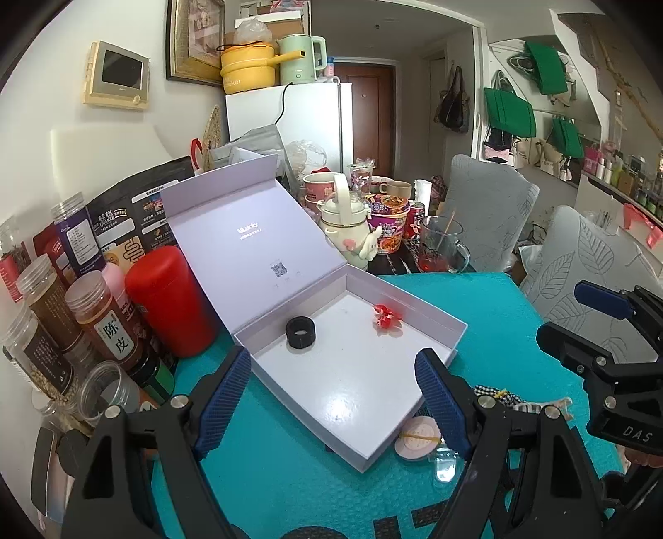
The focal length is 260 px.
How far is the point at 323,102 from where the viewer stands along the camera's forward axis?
817 mm

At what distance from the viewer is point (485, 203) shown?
0.719 meters

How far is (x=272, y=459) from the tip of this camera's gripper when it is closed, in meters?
0.199

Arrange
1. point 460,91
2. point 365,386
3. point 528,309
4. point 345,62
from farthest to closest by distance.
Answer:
point 345,62
point 460,91
point 528,309
point 365,386

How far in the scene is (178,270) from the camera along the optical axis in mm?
294

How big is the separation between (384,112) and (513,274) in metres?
3.033

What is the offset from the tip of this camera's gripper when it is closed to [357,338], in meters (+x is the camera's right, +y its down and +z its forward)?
(0.040, 0.050, 0.234)

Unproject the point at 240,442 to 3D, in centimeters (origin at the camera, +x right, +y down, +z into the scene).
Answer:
(-10.4, 18.9, 24.0)

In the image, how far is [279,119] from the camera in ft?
2.729

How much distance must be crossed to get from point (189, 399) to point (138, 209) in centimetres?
37.1

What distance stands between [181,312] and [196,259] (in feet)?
0.261

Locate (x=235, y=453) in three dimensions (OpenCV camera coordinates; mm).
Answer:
(-108, 198, 227)

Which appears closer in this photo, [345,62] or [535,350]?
[535,350]

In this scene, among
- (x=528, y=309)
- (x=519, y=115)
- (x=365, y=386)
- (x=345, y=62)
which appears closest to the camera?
(x=365, y=386)

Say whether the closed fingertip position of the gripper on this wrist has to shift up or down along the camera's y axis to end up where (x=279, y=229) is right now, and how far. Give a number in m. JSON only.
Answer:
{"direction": "up", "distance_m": 0.119}

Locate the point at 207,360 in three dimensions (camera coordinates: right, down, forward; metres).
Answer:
(-0.184, 0.119, 0.338)

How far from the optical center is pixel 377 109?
312.7cm

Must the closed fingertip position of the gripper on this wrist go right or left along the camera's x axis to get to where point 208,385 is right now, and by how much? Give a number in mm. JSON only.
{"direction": "left", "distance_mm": 44}

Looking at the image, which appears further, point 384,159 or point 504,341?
point 384,159

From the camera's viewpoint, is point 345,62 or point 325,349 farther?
point 345,62

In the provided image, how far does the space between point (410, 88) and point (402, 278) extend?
3.426m

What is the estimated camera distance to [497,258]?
656mm

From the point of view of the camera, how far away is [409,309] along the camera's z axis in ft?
1.204

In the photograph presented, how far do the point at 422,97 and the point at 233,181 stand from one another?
3168 mm

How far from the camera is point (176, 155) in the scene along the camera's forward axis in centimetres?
58.7

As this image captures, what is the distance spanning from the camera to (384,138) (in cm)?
340.8

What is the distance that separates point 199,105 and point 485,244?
1.123 m
